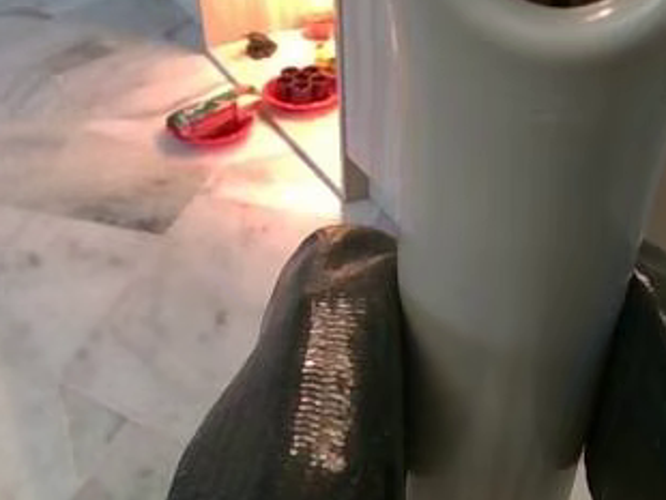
The broom handle located at (559, 108) is at a depth of 5.9 cm.
With the surface at (615, 95) set to zero depth, the surface at (29, 471) sits at 96.4 cm.
Measured point to point, the broom handle located at (559, 108) and the surface at (488, 142) are 0.6 cm apart.
Between the surface at (495, 78) and the surface at (441, 486), the lens is nearest to the surface at (495, 78).
The photo places the surface at (170, 292) at a depth of 124.7 cm.
Measured from the camera, the farther of the surface at (488, 142) and the surface at (129, 280) is the surface at (129, 280).
Straight-line distance, the surface at (495, 78) to the surface at (615, 95): 0.8 cm.
Measured point to point, the surface at (441, 486) and the surface at (170, 292) are 118.1 cm apart.
